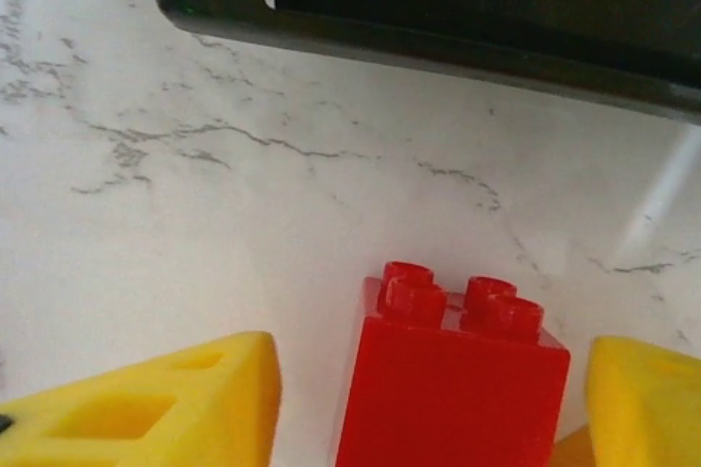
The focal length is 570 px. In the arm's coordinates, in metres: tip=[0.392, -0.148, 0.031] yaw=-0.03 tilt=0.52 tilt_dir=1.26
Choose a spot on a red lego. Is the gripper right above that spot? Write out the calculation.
Red lego: pixel (444, 437)
Going straight down, the gripper lands at: (433, 364)
Gap right in the image ≈ 0.000 m
Gap up in the image ≈ -0.007 m
Image right, in the arm's axes = (cos(yaw), sin(yaw)) = (cos(-0.03), sin(-0.03)) = (1.000, -0.030)
Image up, in the arm's axes = (-sin(yaw), cos(yaw)) = (0.030, 1.000)
Move = gap right · image right + gap up · image up = 0.000 · (1.000, -0.030) + (-0.007) · (0.030, 1.000) = (0.000, -0.007) m
New position = tip + move = (0.392, -0.148) + (0.000, -0.007) = (0.392, -0.155) m
Length of the move = √(0.000² + (-0.007)²) = 0.007 m
Lined up (within 0.02 m)? 0.007 < 0.02, so yes
